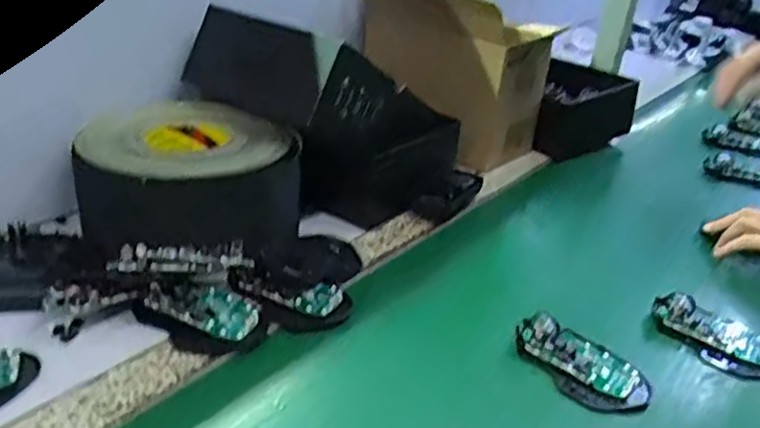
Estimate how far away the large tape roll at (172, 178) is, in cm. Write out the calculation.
Opposite edges: (73, 172), (300, 180)
Physical size: about 22.8 cm
Apparent size = sqrt((300 - 73)^2 + (180 - 172)^2) = 227 px
Focal length: about 700 px
Depth = focal length * physical size / apparent size = 700 * 22.8 / 227 = 70.3 cm
